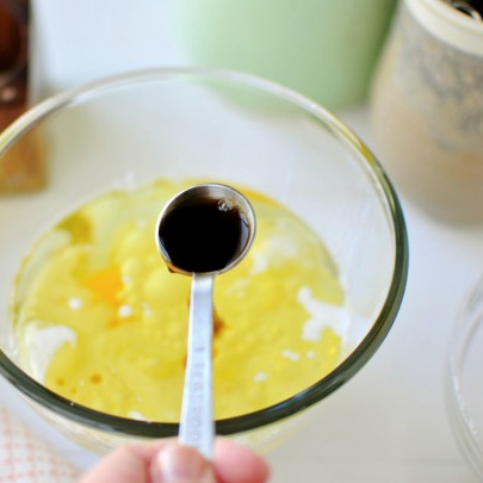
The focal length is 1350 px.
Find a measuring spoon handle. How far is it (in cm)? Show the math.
Position in the image: (198, 371)
Edges: (198, 450), (203, 276)
Apparent size = √((203 − 198)² + (450 − 276)²) = 174 px
True size ≈ 5.5 cm
Distance = focal length × true size ÷ apparent size = 1350 × 5.5 ÷ 174 = 42.7 cm
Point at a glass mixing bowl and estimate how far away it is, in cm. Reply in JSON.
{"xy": [178, 147], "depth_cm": 62.5}
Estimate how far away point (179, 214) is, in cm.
49.2
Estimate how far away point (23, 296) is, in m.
0.557
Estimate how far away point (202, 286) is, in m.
0.472
